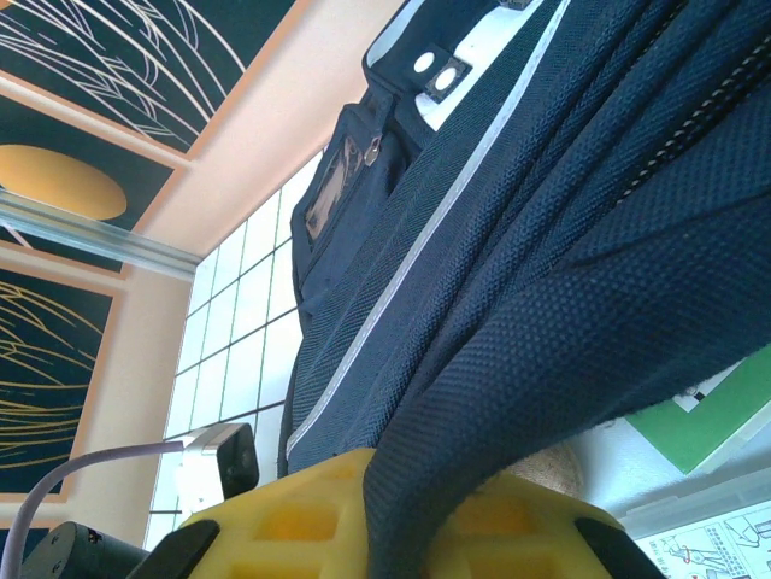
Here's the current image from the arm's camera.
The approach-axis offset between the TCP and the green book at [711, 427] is 0.058 m.
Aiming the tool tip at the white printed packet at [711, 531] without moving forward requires 0.105 m to the right and 0.067 m down.
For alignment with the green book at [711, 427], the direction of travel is right.
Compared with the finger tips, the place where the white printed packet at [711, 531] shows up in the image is lower.
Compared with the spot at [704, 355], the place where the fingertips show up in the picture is lower.
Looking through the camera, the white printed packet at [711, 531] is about 0.155 m away.
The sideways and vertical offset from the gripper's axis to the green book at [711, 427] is 0.111 m to the right and 0.042 m down.
